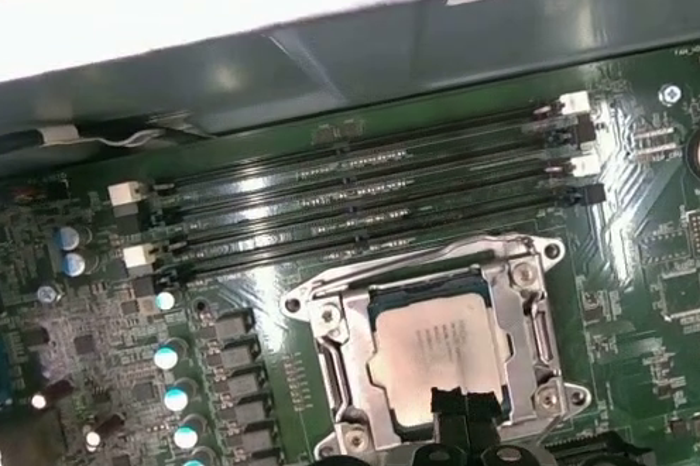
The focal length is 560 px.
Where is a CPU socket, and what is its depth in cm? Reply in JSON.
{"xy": [405, 325], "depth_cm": 19.4}
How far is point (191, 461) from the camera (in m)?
0.19
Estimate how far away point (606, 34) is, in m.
0.16
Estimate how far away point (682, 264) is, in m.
0.21
